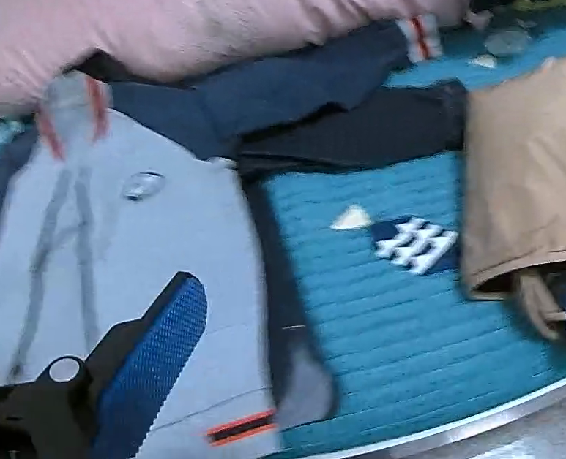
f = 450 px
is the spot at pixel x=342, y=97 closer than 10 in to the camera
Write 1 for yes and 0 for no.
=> 0
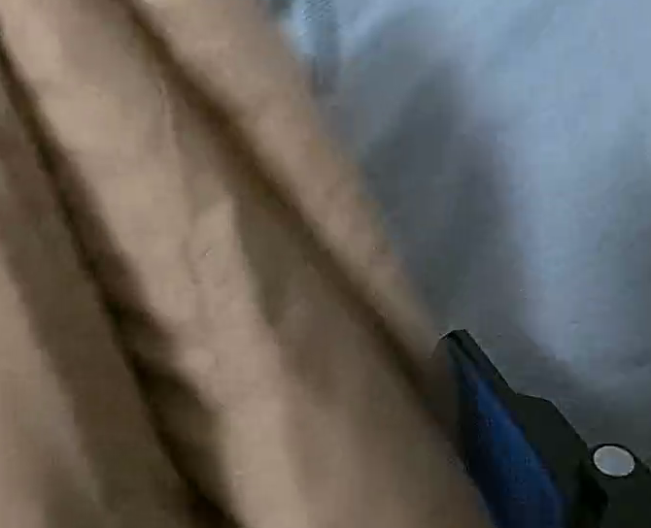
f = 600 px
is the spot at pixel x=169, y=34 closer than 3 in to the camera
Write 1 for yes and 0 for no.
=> 0
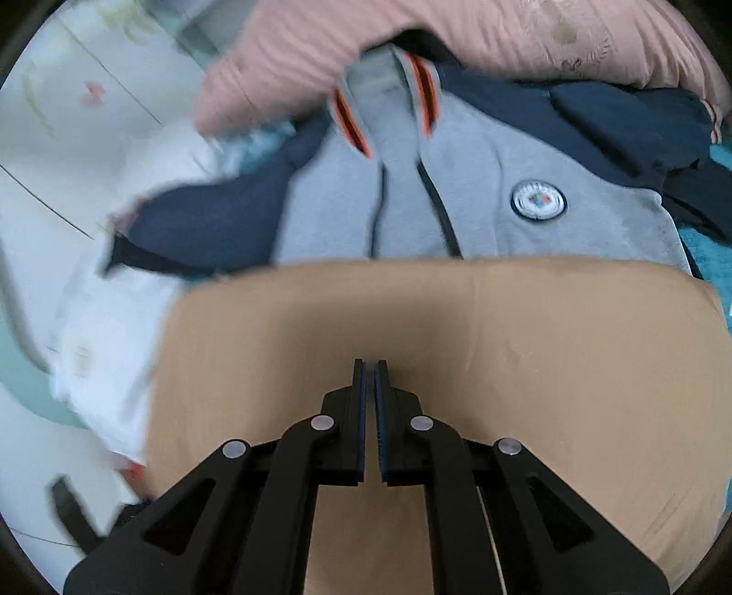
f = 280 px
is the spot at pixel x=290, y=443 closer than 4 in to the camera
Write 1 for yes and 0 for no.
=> 1
